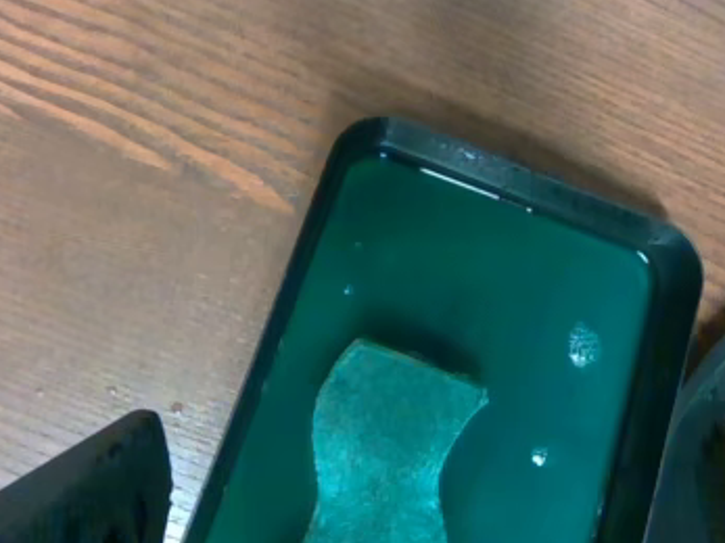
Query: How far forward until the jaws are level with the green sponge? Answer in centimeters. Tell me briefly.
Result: Approximately 15.6cm.
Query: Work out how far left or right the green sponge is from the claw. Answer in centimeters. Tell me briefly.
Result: Estimate: 1.7cm left.
